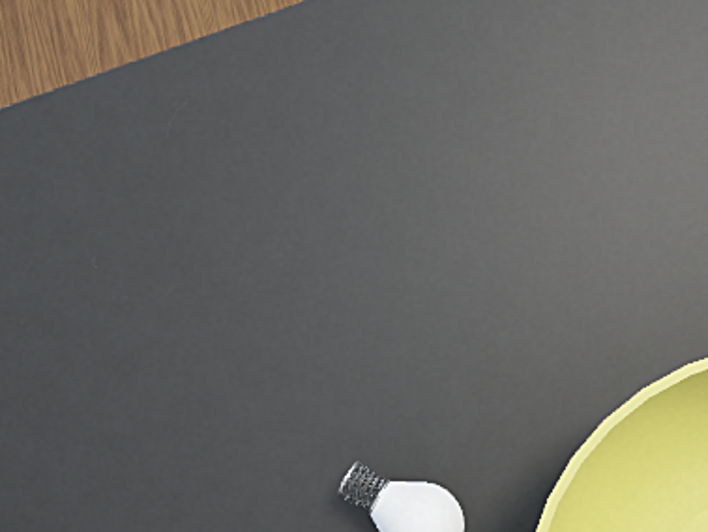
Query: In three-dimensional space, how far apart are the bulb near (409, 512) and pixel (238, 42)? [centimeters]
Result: Approximately 20.0 cm
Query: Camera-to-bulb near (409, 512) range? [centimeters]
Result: Approximately 25.5 cm
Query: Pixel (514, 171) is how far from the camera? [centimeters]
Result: Approximately 29.9 cm
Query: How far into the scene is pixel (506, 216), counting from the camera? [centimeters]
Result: Approximately 29.7 cm
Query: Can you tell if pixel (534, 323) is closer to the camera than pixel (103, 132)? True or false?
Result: True
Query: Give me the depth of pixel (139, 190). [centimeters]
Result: Approximately 32.3 cm
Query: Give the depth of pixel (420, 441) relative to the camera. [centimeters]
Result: Approximately 28.6 cm
